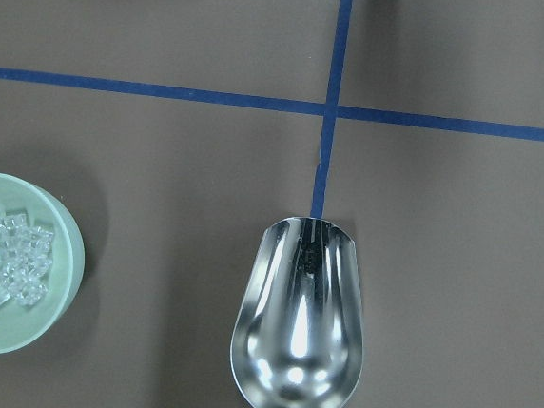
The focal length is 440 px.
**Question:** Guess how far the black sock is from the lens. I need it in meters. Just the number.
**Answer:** black sock not found

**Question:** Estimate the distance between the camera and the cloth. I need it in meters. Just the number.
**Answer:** no cloth in view

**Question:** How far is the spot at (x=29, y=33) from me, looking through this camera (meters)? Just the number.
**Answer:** 0.390

